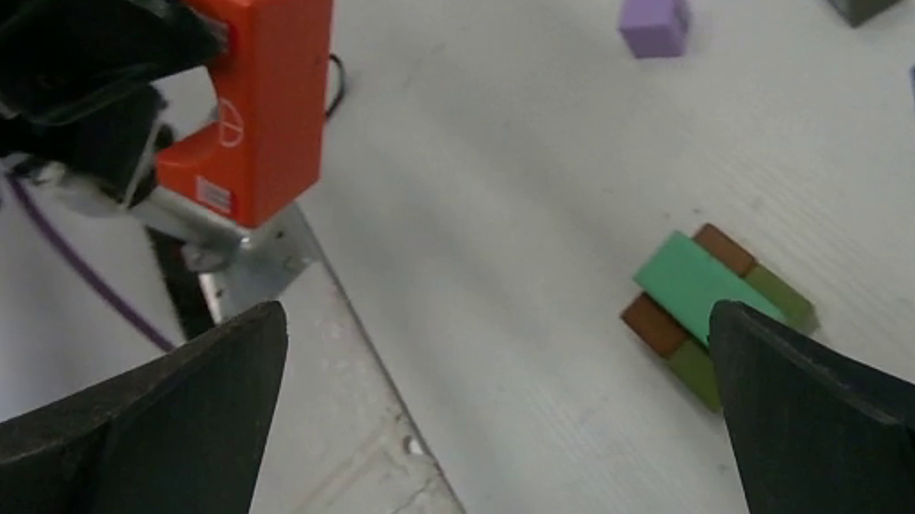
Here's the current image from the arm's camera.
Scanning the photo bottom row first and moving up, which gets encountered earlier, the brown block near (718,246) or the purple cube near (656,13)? the brown block
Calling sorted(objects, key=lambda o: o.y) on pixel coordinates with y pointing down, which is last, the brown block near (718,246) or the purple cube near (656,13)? the brown block
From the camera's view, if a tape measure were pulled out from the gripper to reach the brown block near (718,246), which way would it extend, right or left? right
